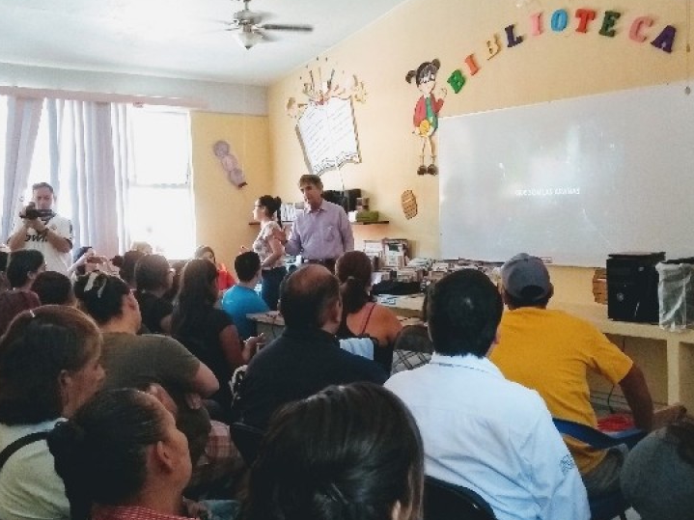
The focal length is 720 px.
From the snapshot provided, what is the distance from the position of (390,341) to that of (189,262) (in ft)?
3.33

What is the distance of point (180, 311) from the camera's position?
316 centimetres

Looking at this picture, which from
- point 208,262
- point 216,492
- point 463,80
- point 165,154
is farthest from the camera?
point 165,154

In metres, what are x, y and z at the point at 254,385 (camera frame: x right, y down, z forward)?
(-0.27, 0.37, 2.12)

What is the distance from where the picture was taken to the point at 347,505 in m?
0.81

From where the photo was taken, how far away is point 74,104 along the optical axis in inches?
264

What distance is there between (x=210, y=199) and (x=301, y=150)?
109cm

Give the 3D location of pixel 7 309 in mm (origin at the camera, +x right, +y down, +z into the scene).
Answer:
(-1177, 171, 2508)

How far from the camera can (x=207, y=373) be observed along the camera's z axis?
227 centimetres

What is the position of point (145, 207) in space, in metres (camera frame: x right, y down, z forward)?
(-2.02, -0.52, 7.23)

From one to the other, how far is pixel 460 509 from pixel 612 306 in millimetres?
2690

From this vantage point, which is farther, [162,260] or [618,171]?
[618,171]

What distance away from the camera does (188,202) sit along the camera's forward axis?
24.5ft

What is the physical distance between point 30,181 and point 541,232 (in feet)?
14.9

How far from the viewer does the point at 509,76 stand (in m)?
4.89

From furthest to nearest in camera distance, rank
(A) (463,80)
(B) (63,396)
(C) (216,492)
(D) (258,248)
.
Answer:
(D) (258,248), (A) (463,80), (C) (216,492), (B) (63,396)

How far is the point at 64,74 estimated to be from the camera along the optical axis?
668cm

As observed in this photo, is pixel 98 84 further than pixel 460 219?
Yes

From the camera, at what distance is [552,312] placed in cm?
215

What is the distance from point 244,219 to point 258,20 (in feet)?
9.25

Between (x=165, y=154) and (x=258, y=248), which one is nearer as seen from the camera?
(x=258, y=248)

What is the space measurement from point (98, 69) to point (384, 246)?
322 centimetres

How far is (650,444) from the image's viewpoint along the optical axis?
3.99 ft
